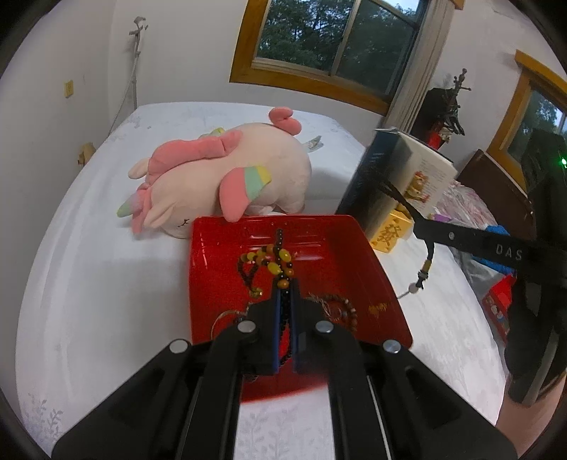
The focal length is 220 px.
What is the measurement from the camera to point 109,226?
299 mm

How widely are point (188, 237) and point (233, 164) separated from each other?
5.42 inches

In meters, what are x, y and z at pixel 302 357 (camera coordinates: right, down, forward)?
(0.006, 0.041, 0.064)

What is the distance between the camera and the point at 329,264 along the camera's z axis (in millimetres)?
358

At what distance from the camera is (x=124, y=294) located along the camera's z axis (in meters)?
0.237

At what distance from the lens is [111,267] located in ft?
0.837

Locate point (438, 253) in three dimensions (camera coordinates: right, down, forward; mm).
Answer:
(388, 51, 447)

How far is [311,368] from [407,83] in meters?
2.205

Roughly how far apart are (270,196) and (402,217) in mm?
243

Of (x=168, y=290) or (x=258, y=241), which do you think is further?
(x=258, y=241)

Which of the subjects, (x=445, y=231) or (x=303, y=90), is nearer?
(x=445, y=231)

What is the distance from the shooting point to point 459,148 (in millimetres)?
1821

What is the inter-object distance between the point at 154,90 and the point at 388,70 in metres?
2.081

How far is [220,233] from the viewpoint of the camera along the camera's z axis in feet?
1.010

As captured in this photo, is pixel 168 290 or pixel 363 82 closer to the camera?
pixel 168 290

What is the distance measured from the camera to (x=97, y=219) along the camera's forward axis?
30.2cm

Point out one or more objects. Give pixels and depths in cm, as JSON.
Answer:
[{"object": "tray", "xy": [376, 280], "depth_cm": 29.0}]

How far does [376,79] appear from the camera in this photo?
5.191ft
